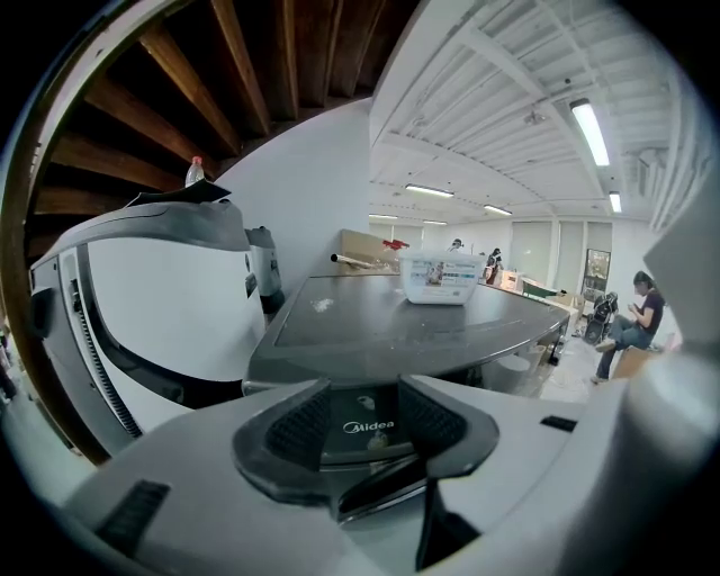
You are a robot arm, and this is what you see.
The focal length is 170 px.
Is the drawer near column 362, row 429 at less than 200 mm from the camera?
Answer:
yes
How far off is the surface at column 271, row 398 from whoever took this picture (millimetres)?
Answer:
~73 mm
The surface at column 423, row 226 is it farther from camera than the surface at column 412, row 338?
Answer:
yes
